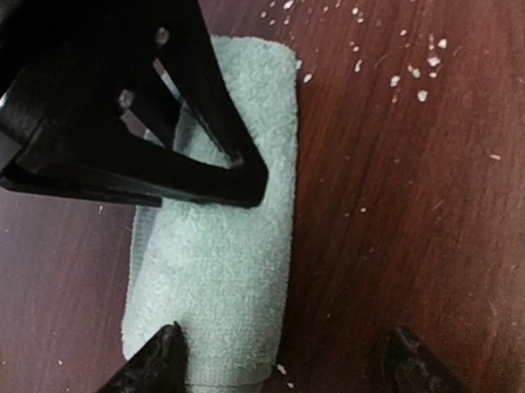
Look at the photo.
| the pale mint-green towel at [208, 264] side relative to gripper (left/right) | left |
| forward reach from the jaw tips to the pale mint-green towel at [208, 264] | 1 inch |
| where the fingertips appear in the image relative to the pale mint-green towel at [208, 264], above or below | below |
